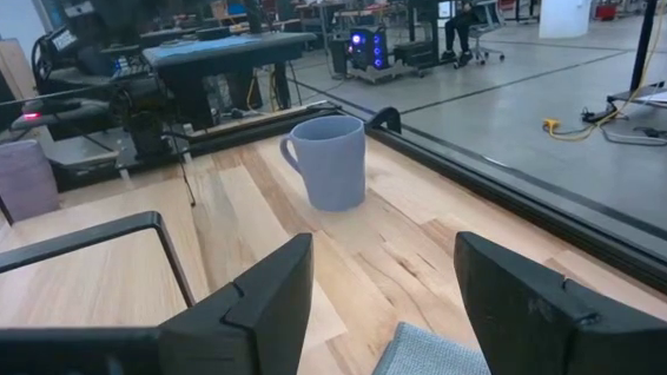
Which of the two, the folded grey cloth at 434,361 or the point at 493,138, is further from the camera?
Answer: Looks like the point at 493,138.
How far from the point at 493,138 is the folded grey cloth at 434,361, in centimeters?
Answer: That's roughly 303.3 centimeters.
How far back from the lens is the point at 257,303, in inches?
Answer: Estimated at 2.6 inches.
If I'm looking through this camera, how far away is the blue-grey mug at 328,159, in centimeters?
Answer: 44.1 centimeters.
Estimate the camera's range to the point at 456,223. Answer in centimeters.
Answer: 42.2 centimeters from the camera.
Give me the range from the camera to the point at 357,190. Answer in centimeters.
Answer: Somewhere near 47.7 centimeters.
